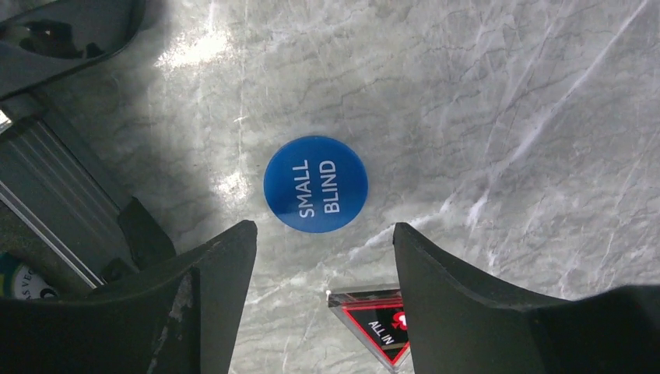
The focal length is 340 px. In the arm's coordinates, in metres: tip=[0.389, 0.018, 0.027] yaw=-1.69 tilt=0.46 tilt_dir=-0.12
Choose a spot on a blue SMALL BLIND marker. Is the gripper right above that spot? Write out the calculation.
Blue SMALL BLIND marker: pixel (315, 185)
Spot straight below the gripper: (324, 211)
Error right in the picture ≈ -0.004 m
Error up in the picture ≈ 0.014 m
Picture right, in the arm's axes = (cos(yaw), sin(yaw)) = (cos(-1.69), sin(-1.69)) = (-0.119, -0.993)
Picture up, in the arm's axes = (-sin(yaw), cos(yaw)) = (0.993, -0.119)
Move = error right × picture right + error up × picture up = -0.004 × (-0.119, -0.993) + 0.014 × (0.993, -0.119) = (0.014, 0.002) m
New position = tip + move = (0.389, 0.018) + (0.014, 0.002) = (0.403, 0.020) m
Length of the move = √(0.014² + 0.002²) = 0.014 m
Lined up (within 0.02 m)? 0.014 < 0.02, so yes
